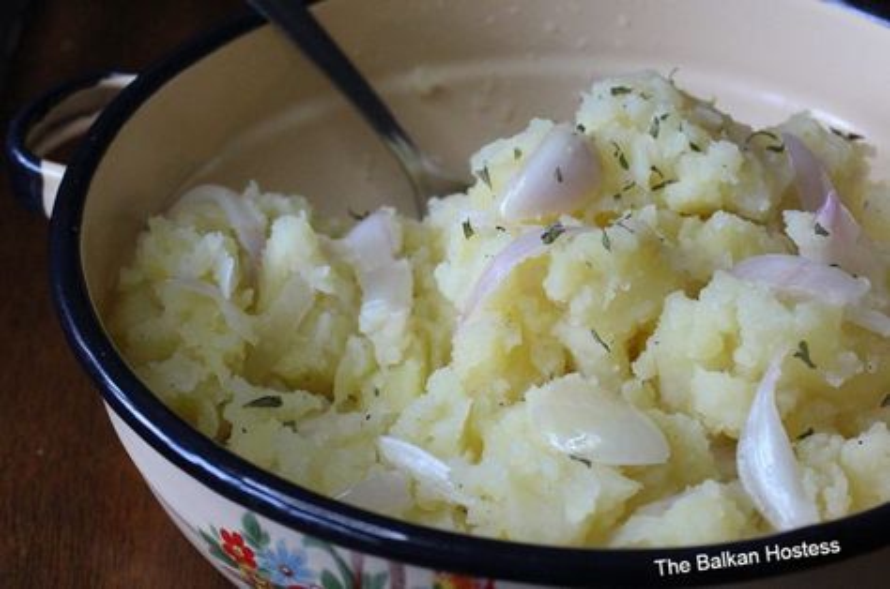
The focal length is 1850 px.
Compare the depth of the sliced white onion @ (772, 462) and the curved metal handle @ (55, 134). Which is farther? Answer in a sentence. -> In this photo, of the sliced white onion @ (772, 462) and the curved metal handle @ (55, 134), the more distant one is the curved metal handle.
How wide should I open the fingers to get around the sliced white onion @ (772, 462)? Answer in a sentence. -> The physical width of the sliced white onion @ (772, 462) comes out to 0.6 inches.
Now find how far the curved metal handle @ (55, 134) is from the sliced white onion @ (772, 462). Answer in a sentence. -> The real-world distance between the sliced white onion @ (772, 462) and the curved metal handle @ (55, 134) is approximately 10.4 inches.
